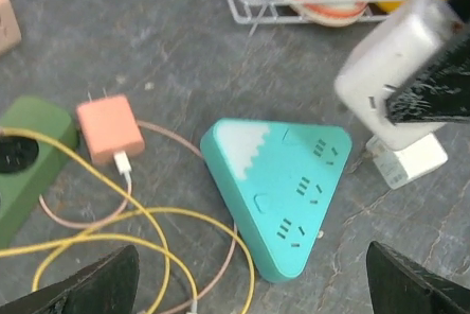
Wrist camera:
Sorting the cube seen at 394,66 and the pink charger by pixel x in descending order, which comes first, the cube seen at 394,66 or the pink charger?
the cube
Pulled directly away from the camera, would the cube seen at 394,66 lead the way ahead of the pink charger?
no
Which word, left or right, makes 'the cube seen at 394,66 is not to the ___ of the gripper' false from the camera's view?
right
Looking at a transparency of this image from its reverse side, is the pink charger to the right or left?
right
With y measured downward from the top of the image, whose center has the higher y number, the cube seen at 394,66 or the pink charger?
the pink charger
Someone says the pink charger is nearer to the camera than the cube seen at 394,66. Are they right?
no
